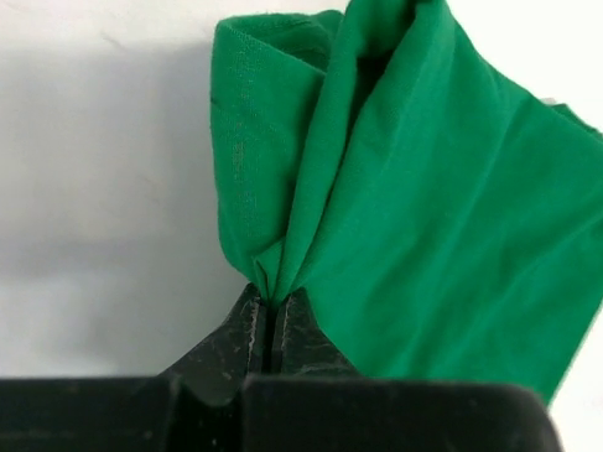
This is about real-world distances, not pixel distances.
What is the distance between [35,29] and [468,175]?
0.180 meters

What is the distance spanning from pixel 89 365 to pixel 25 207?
0.070 m

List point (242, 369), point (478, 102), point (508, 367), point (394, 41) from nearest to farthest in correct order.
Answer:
point (242, 369) → point (394, 41) → point (478, 102) → point (508, 367)

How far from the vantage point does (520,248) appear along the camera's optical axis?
24.1 centimetres

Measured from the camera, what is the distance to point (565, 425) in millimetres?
295

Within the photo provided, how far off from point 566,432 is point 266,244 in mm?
265

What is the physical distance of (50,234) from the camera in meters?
0.185

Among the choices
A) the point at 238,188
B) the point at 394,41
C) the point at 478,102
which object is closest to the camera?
the point at 238,188

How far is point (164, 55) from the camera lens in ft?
0.604

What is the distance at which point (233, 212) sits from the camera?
14.1 centimetres

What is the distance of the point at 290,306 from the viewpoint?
0.122 metres

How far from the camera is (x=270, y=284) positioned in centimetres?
13.5

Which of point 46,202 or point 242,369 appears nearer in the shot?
point 242,369

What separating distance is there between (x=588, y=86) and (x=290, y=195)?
18.8 cm

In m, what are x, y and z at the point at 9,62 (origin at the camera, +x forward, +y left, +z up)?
(0.169, 0.102, 0.057)

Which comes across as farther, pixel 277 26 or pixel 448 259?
pixel 448 259

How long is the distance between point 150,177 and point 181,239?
2.8 centimetres

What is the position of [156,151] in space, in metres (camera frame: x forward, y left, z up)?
(0.190, 0.057, 0.029)

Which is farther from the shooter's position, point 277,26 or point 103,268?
point 103,268

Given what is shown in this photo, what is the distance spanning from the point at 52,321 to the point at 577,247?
0.843ft

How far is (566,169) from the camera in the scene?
23.8 centimetres

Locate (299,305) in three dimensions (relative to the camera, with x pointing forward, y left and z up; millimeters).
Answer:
(124, 1, -20)

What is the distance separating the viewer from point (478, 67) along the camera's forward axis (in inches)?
8.10
